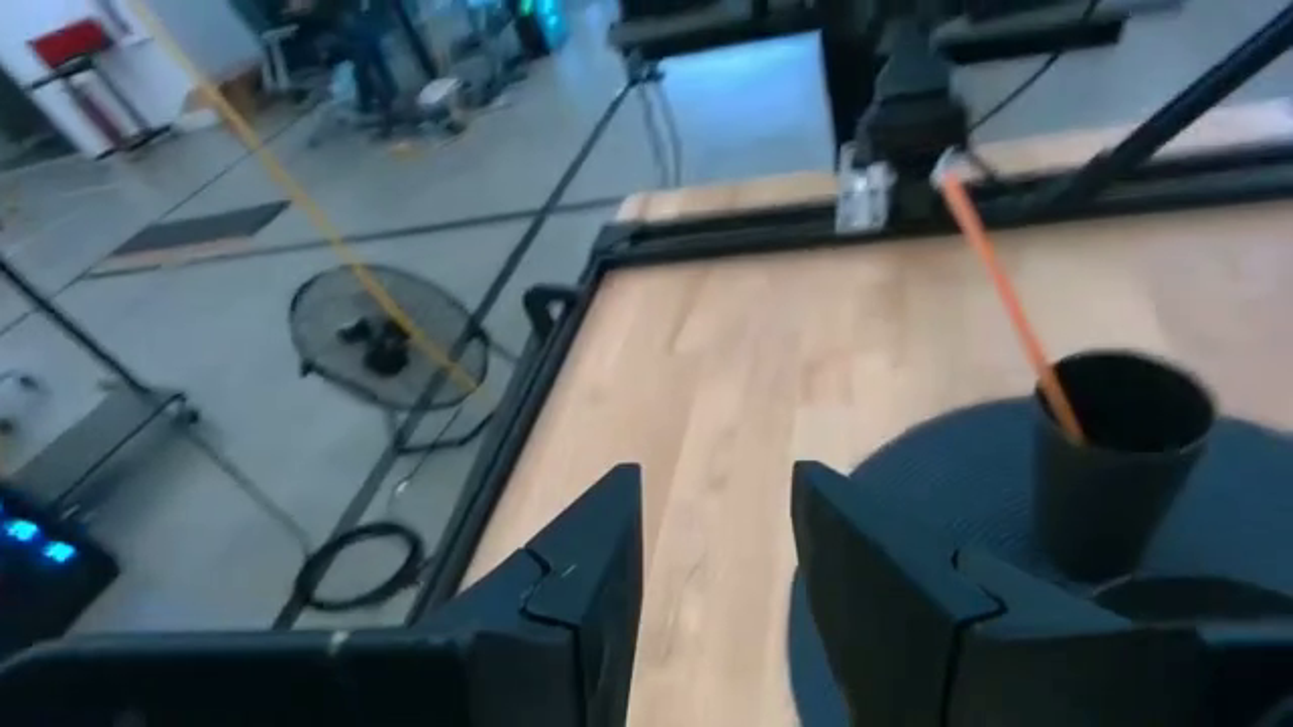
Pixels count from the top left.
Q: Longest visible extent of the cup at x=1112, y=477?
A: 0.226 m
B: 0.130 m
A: B
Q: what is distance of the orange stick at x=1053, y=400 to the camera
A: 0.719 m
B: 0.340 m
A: B
